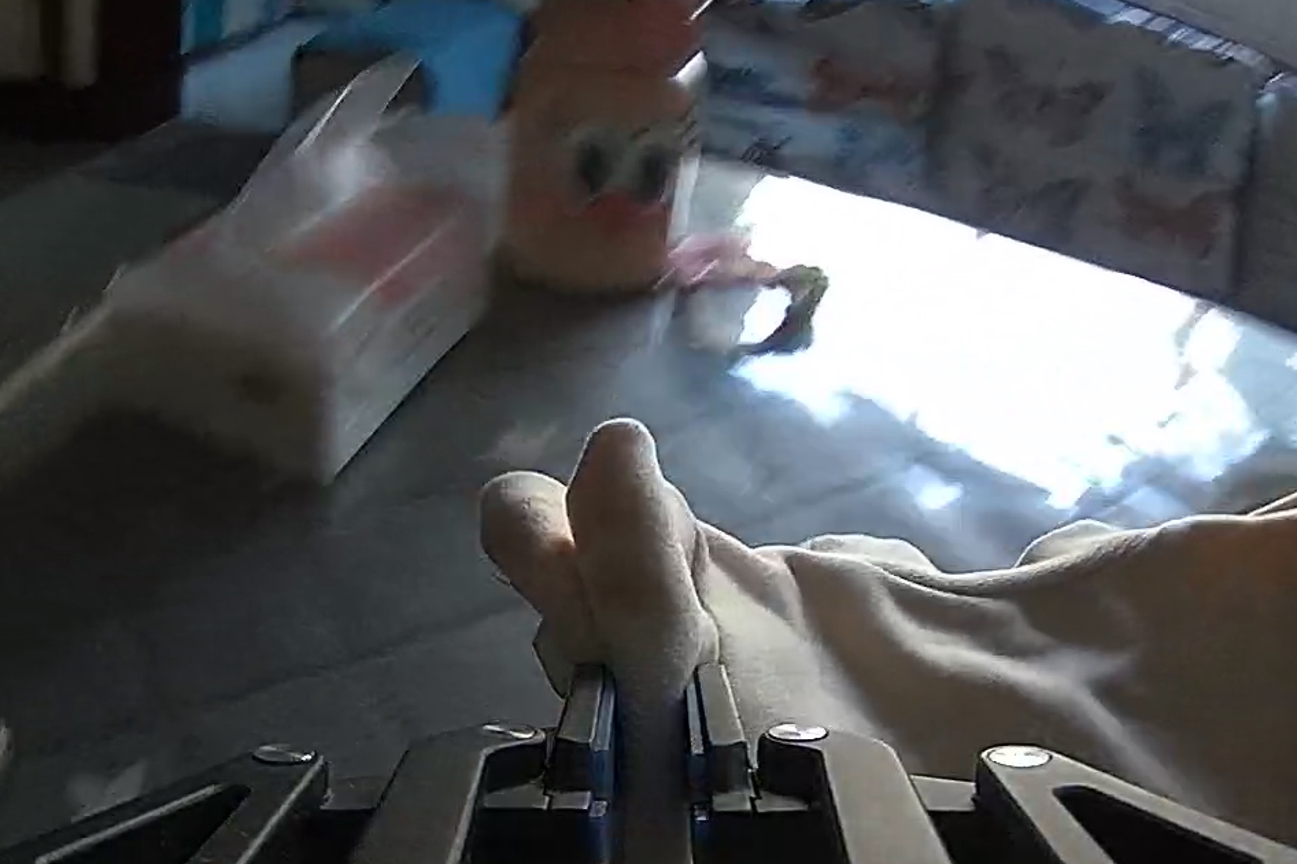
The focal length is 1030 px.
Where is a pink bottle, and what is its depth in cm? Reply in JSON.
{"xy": [608, 130], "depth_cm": 40.1}
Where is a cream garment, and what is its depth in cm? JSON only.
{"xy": [1201, 656], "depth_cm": 23.9}
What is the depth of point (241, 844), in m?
0.077
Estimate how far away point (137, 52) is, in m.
2.208
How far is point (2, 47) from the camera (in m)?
2.139
